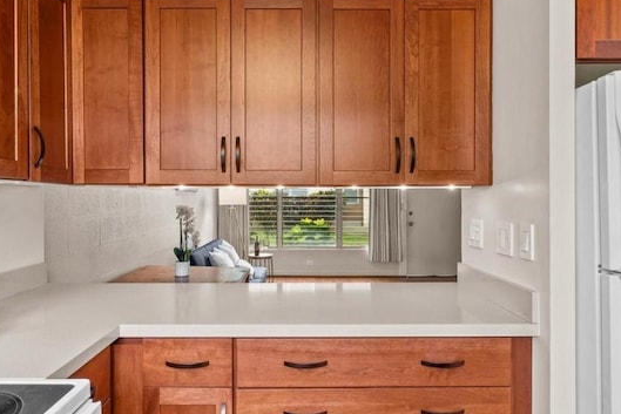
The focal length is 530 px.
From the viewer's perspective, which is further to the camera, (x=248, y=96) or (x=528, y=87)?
(x=248, y=96)

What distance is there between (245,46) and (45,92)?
2.48 feet

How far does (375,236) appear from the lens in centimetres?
870

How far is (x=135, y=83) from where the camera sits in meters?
2.05

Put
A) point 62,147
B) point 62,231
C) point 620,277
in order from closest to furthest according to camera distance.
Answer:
point 620,277, point 62,147, point 62,231

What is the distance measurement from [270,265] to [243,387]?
699 centimetres

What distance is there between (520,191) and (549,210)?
23cm

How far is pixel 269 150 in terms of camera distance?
2.07 meters

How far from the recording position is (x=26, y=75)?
1.65 metres

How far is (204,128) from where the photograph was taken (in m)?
2.06

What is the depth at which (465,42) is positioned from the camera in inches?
82.0

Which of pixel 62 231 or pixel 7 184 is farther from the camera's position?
pixel 62 231

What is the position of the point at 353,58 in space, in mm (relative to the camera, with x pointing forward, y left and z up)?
(2072, -167, 578)

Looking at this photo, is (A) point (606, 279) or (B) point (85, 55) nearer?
(A) point (606, 279)

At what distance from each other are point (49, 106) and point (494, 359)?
1.74 metres

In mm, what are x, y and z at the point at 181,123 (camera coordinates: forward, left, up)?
(2051, 507, 326)

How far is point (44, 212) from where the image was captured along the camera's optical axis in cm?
241

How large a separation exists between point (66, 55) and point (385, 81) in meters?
1.24

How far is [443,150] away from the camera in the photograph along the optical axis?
2073mm

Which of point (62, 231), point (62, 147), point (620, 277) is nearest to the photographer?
point (620, 277)

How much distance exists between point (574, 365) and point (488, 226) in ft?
2.16

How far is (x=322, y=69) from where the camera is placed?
6.83 ft

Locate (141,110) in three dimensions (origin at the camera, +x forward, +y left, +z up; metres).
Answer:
(2.04, 0.66, 0.38)
